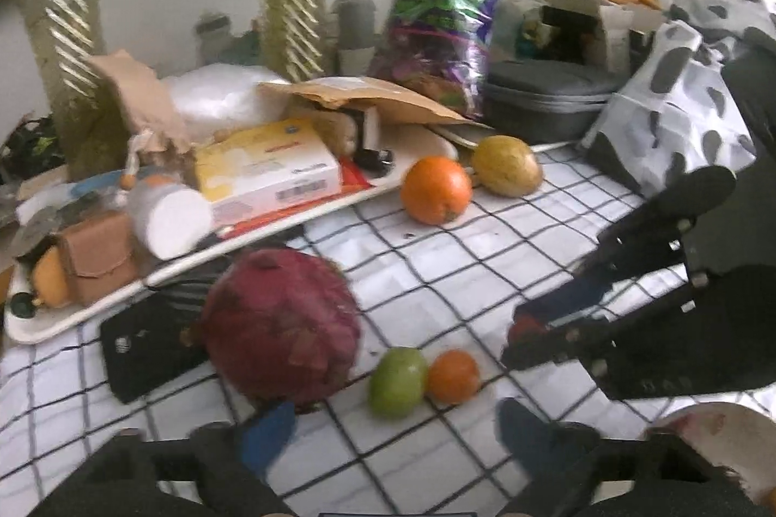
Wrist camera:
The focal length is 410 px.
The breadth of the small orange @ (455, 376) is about 27 millimetres.
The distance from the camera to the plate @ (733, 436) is 161 millimetres.
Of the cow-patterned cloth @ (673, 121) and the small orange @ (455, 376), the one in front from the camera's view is the small orange.
